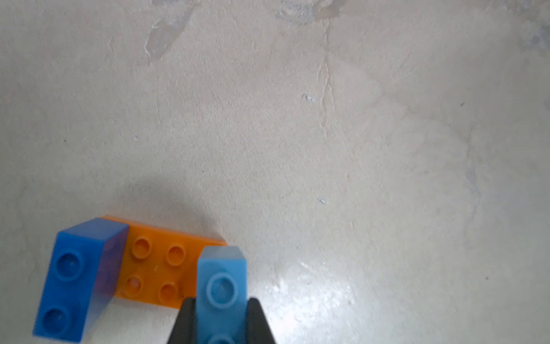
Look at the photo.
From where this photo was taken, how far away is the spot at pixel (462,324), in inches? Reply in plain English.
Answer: It's 6.7 inches away.
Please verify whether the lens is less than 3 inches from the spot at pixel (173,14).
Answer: No
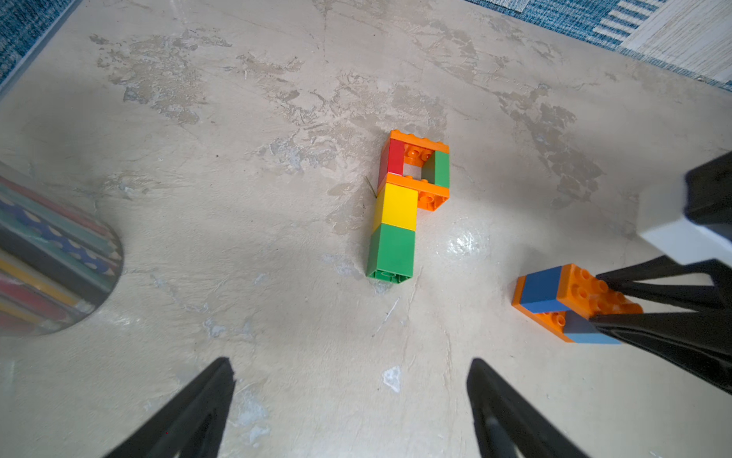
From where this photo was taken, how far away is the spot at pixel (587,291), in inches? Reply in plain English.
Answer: It's 8.9 inches away.
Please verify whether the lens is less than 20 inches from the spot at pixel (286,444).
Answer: Yes
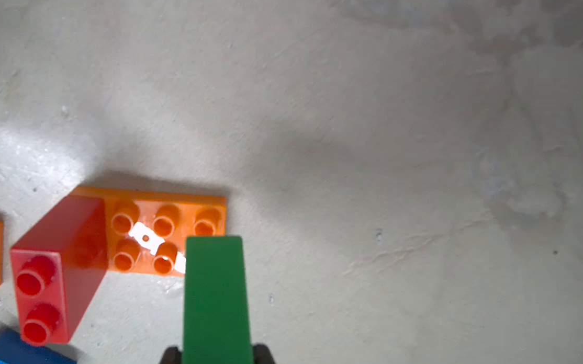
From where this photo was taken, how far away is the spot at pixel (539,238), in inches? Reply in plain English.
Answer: It's 6.9 inches away.
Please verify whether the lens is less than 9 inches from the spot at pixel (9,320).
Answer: Yes
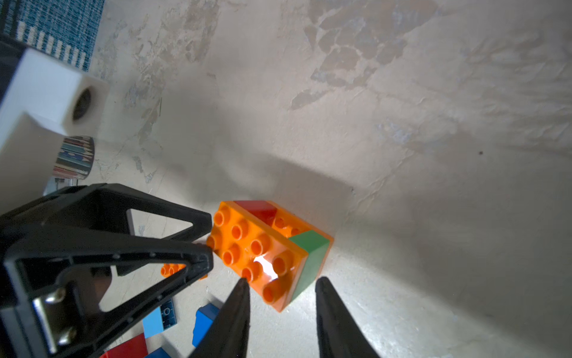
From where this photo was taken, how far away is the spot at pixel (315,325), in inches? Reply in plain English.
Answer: It's 6.1 inches away.
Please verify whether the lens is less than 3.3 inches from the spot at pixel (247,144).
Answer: No
